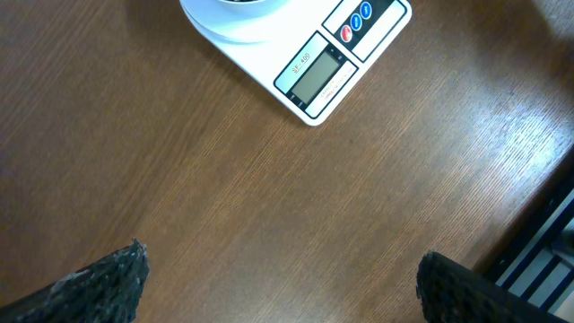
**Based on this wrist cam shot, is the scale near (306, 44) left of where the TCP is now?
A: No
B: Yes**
A

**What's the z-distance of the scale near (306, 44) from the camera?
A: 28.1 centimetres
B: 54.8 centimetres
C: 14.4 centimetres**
A

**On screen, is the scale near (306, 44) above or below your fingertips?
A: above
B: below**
A

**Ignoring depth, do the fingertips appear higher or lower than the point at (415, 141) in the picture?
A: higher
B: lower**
B

